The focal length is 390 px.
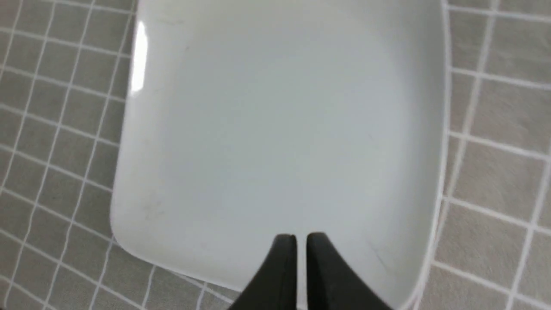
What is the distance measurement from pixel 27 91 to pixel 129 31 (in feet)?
0.446

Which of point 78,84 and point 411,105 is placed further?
point 78,84

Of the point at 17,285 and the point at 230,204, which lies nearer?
the point at 230,204

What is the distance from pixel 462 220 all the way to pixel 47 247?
35.8 cm

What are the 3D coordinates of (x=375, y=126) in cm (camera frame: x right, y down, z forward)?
(6.3, -2.5, 27.0)

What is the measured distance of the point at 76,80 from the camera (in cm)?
37.9

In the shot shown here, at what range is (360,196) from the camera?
0.880 feet

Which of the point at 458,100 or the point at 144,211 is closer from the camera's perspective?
the point at 458,100

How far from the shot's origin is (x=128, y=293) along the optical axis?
0.330 meters

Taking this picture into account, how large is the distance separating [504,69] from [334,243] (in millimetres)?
159

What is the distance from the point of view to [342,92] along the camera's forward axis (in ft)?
0.921

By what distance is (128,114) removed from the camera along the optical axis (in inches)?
12.85

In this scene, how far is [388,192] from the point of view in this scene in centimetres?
26.2

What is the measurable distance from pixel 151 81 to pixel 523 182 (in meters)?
0.287

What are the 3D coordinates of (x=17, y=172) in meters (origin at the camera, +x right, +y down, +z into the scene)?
(-0.267, 0.011, 0.393)

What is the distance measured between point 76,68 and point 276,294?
1.241 feet

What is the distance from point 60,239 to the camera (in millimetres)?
363

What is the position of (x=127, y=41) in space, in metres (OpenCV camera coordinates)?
(-0.144, -0.111, 0.362)

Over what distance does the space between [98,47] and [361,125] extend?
266 millimetres

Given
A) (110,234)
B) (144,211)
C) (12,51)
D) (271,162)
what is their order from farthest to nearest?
(12,51)
(110,234)
(144,211)
(271,162)

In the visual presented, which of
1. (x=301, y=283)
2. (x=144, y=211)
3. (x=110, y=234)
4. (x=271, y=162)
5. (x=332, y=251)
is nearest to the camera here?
(x=332, y=251)

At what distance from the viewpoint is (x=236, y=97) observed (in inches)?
12.22

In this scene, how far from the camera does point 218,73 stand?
31.8 centimetres
